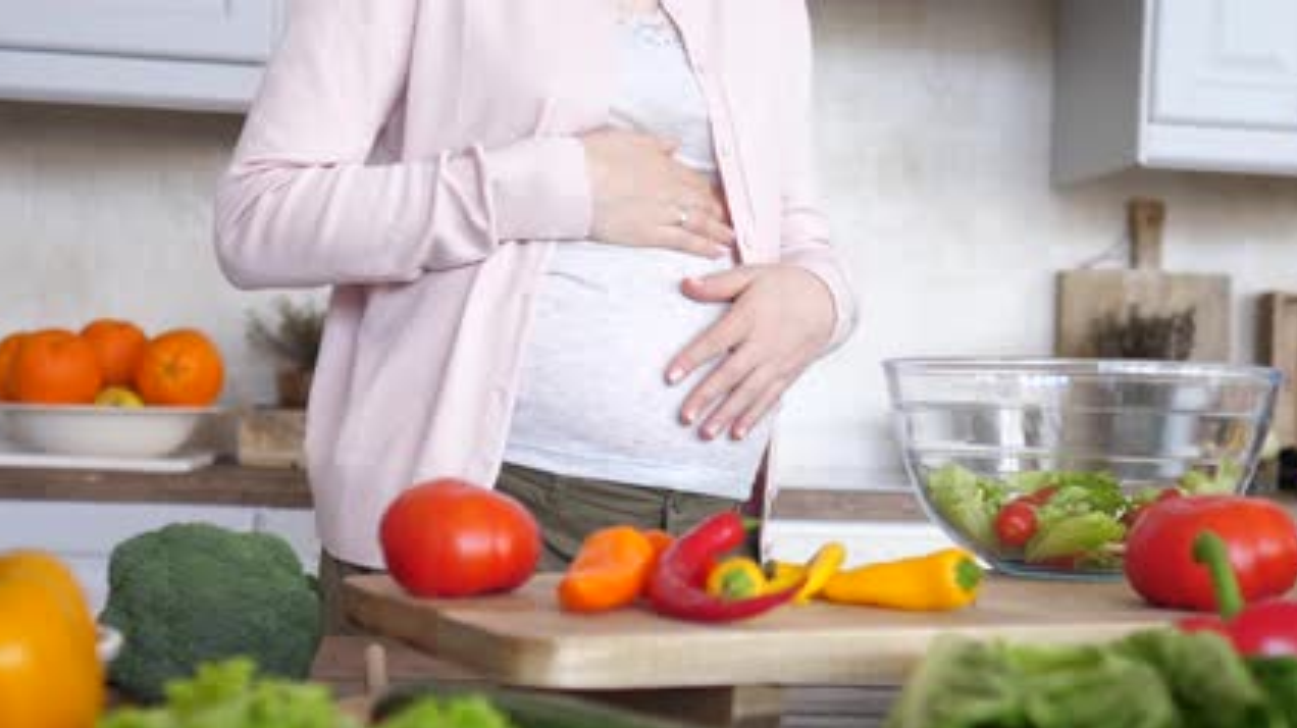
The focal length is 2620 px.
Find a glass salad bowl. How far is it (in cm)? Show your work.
Location: (1072, 448)
Edges: (906, 463), (1264, 432)
Size in pixels = sqrt((1264 - 906)^2 + (463 - 432)^2) = 359 px
Actual size ≈ 23.3 cm
Depth = focal length * actual size / size in pixels = 2620 * 23.3 / 359 = 170.0 cm
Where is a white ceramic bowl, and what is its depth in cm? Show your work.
Location: (105, 429)
Edges: (10, 429), (218, 411)
Size in pixels = sqrt((218 - 10)^2 + (429 - 411)^2) = 209 px
Actual size ≈ 20.8 cm
Depth = focal length * actual size / size in pixels = 2620 * 20.8 / 209 = 260.7 cm
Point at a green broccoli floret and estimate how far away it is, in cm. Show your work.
Location: (206, 607)
Edges: (102, 613), (316, 601)
Size in pixels = sqrt((316 - 102)^2 + (613 - 601)^2) = 214 px
Actual size ≈ 11.1 cm
Depth = focal length * actual size / size in pixels = 2620 * 11.1 / 214 = 135.9 cm
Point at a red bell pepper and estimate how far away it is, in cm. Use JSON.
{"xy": [1274, 616], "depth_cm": 115.0}
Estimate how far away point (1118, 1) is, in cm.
290.6
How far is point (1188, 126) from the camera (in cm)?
282.6
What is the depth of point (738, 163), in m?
1.803
